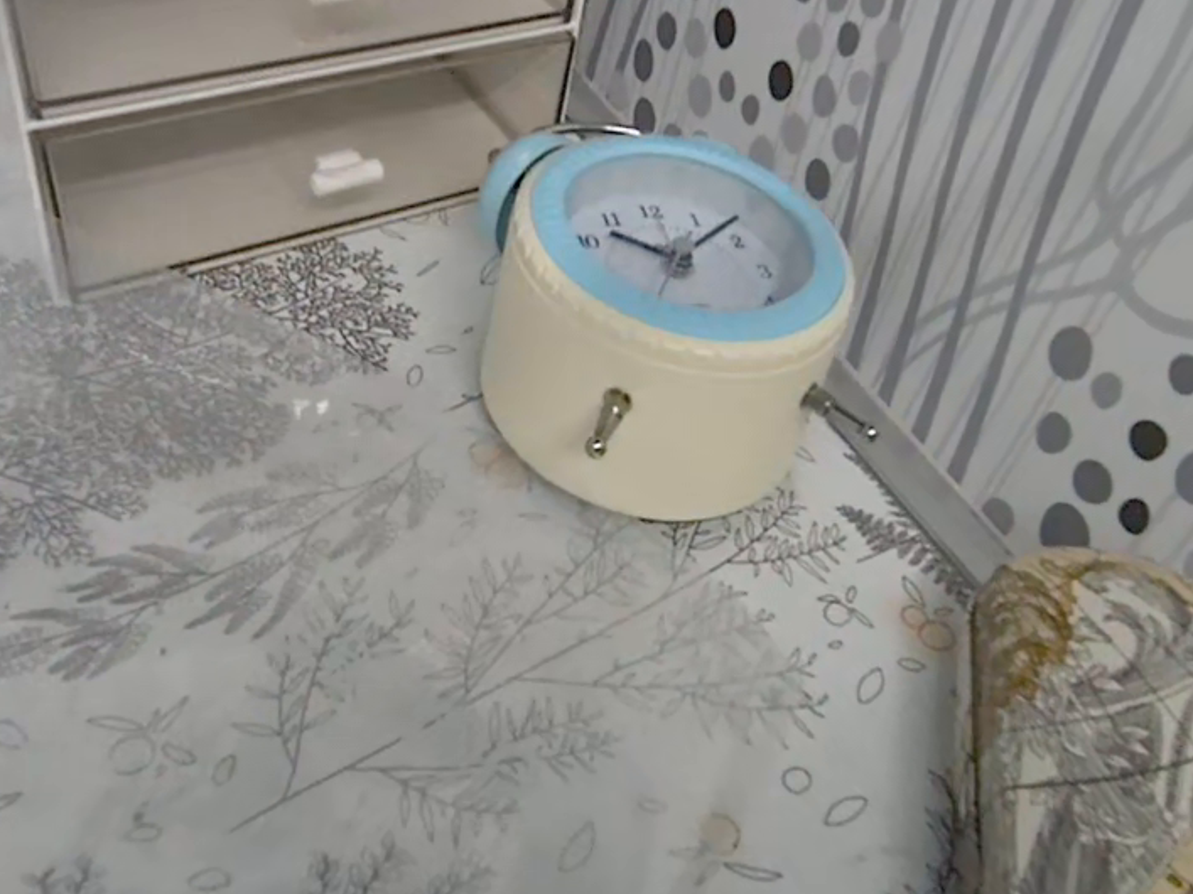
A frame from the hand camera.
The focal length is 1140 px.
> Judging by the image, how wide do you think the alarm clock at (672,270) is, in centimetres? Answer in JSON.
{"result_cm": 8.1}
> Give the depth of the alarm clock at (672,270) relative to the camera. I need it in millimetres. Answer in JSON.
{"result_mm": 267}
